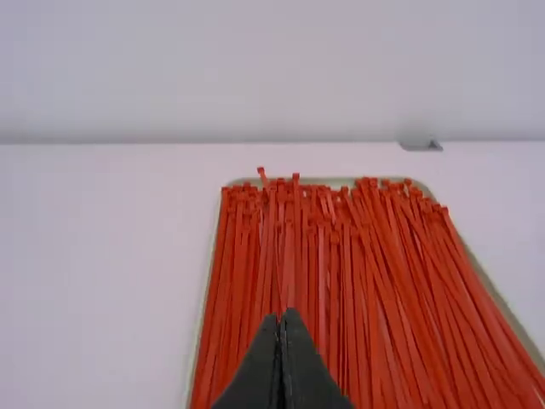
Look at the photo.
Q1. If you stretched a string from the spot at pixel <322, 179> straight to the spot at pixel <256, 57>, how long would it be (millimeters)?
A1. ~210 mm.

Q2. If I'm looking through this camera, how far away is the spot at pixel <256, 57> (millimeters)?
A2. ~488 mm.

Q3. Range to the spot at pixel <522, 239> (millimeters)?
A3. ~366 mm.

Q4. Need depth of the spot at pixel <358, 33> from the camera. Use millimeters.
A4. ~475 mm.

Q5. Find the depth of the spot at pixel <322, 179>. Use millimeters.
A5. ~442 mm.

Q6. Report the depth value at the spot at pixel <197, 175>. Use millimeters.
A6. ~460 mm.

